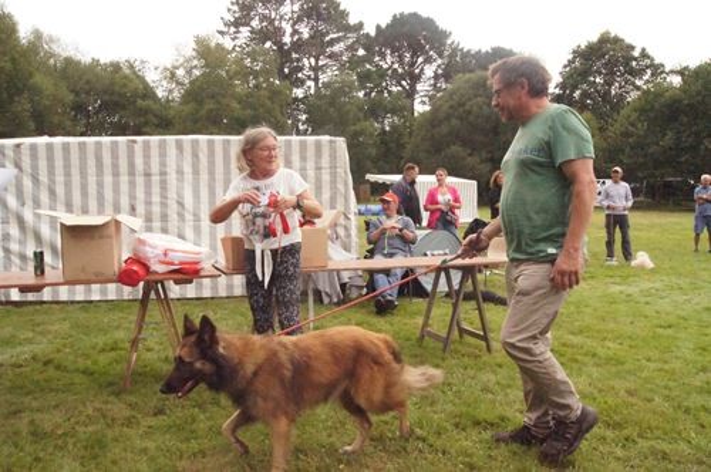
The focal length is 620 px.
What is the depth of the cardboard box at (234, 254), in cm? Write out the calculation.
Edges: (231, 235), (235, 273)
Real size ≈ 30.0 cm
Size in the image = √((235 - 231)² + (273 - 235)²) = 38 px
Depth = focal length × real size / size in the image = 620 × 30.0 / 38 = 489.5 cm
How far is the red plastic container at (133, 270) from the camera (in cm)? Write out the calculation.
Edges: (137, 258), (124, 285)
Real size ≈ 21.2 cm
Size in the image = √((137 - 124)² + (285 - 258)²) = 30 px
Depth = focal length × real size / size in the image = 620 × 21.2 / 30 = 438.1 cm
